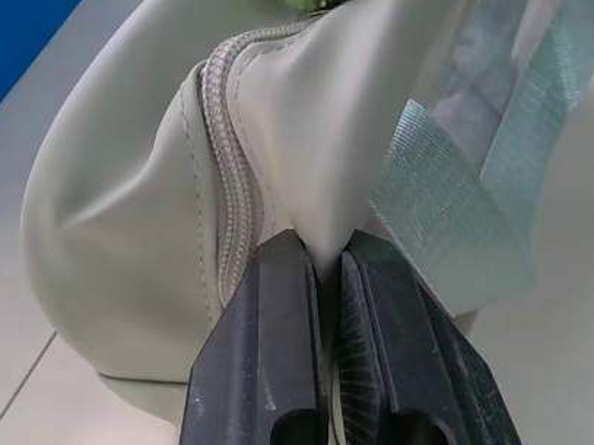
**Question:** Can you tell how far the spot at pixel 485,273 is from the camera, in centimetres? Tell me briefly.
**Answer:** In this image, the depth of the spot at pixel 485,273 is roughly 14.5 centimetres.

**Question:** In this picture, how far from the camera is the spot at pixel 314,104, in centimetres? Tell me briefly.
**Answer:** The distance from the camera to the spot at pixel 314,104 is 9.8 centimetres.

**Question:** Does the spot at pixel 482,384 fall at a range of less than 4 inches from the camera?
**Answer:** Yes

